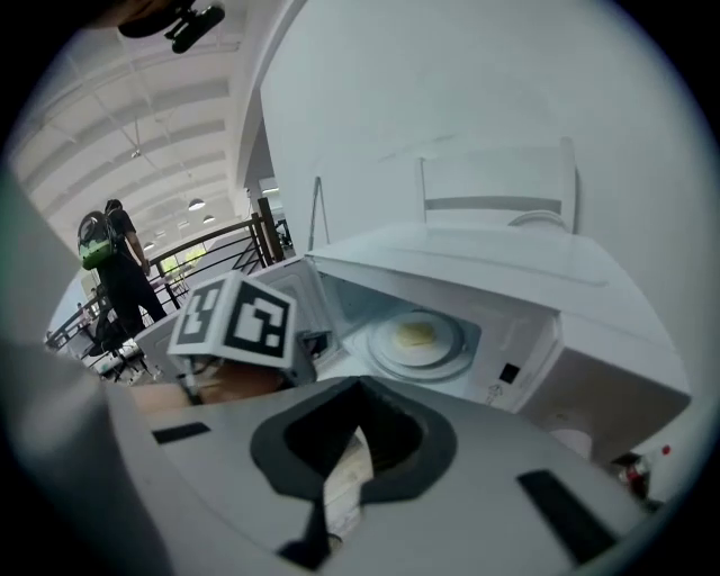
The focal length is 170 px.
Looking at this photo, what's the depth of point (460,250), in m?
Close to 0.167 meters.

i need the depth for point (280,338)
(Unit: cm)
Somewhere near 13.8 centimeters.

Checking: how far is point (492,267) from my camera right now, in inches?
About 4.6 inches from the camera.

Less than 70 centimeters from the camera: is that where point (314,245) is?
No.

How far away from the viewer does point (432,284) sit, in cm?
About 12.4 centimeters.

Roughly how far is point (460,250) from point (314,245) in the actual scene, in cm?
roughly 98.8 centimeters

